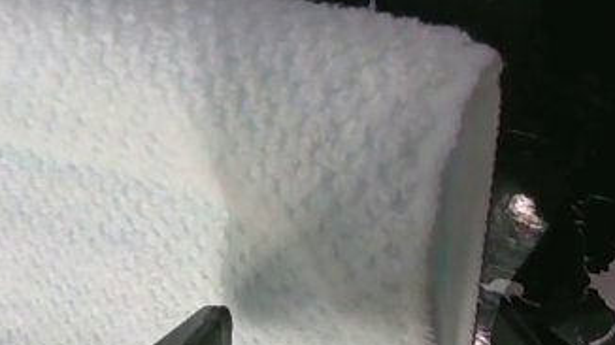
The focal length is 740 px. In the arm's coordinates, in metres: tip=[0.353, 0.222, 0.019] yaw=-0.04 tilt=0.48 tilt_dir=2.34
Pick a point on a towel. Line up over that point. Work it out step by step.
Towel: pixel (29, 155)
Spot straight below the gripper: (360, 324)
Offset right in the picture ≈ -0.069 m
Offset up in the picture ≈ 0.030 m
Picture right, in the arm's axes = (cos(yaw), sin(yaw)) = (cos(-0.04), sin(-0.04)) = (0.999, -0.040)
Picture up, in the arm's axes = (-sin(yaw), cos(yaw)) = (0.040, 0.999)
Move = offset right · picture right + offset up · picture up = -0.069 · (0.999, -0.040) + 0.030 · (0.040, 0.999) = (-0.068, 0.033) m
Target = tip + move = (0.353, 0.222) + (-0.068, 0.033) = (0.285, 0.255) m
Distance to move = √((-0.068)² + 0.033²) = 0.076 m
Lined up to begin with (within 0.02 m)? 0.076 ≥ 0.02, so no
